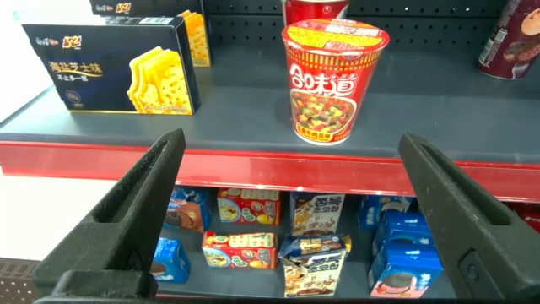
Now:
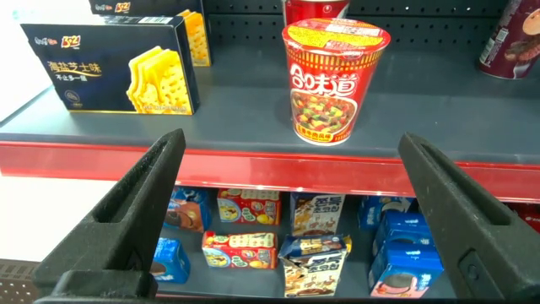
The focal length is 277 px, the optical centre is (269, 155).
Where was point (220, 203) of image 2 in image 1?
[220, 203]
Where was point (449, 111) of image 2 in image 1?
[448, 111]
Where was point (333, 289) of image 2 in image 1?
[333, 289]
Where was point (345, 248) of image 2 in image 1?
[345, 248]
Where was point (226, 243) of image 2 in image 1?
[226, 243]
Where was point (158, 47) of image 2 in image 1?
[158, 47]
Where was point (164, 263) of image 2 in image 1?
[164, 263]
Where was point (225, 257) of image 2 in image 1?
[225, 257]
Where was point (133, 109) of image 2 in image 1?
[134, 109]
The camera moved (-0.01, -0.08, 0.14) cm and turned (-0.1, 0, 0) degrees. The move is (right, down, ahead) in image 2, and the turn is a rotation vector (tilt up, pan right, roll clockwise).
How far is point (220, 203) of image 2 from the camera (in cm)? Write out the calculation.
In image 1: (220, 203)
Lens distortion: small
Without the rotation = (220, 203) rotated by (0.1, 0, 0) degrees = (220, 203)
Parallax in x = 220 - 220 = 0 px, too small to triangulate
Depth by eye: about 63.6 cm
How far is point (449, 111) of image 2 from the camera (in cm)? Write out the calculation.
In image 1: (448, 111)
Lens distortion: small
Without the rotation = (448, 111) rotated by (0.1, 0, 0) degrees = (448, 111)
Parallax in x = 448 - 449 = -1 px, too small to triangulate
Depth by eye: about 33.7 cm
